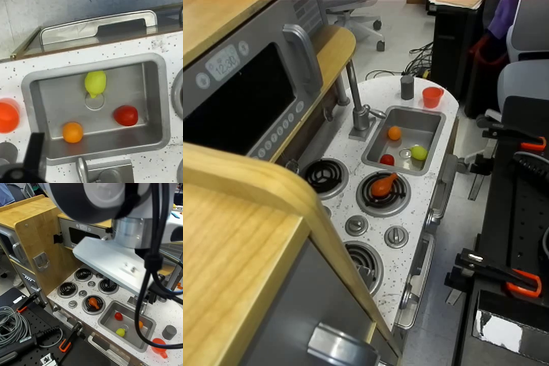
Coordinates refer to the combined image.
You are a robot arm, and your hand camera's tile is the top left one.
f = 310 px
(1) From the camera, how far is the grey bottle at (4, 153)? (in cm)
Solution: 51.7 centimetres
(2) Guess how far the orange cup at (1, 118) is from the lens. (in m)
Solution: 0.488 metres
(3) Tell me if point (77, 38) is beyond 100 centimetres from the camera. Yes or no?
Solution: no
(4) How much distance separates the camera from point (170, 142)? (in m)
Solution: 0.568 metres
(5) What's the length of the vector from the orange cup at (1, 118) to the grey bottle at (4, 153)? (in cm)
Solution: 7.0 centimetres
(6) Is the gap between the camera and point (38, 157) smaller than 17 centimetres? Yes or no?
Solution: yes
